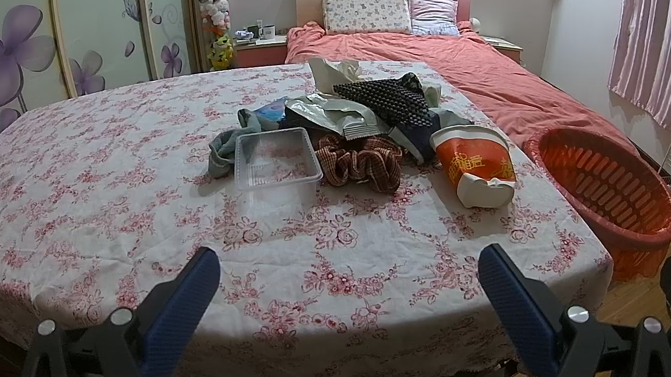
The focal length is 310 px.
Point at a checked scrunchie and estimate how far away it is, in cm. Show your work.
Pixel: (358, 166)
Edges: (316, 156), (400, 168)
Size in pixels = √((400 - 316)² + (168 - 156)²) = 85 px
Actual size ≈ 7.7 cm
Depth = focal length × actual size / size in pixels = 310 × 7.7 / 85 = 28.1 cm
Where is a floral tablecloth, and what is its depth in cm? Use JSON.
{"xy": [98, 220], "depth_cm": 23.3}
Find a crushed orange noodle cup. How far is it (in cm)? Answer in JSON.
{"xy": [477, 164], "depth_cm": 27.3}
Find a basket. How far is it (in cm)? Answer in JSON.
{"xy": [607, 184], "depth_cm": 42.3}
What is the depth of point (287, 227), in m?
0.247
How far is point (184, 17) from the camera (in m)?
1.928
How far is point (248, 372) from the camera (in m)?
0.177
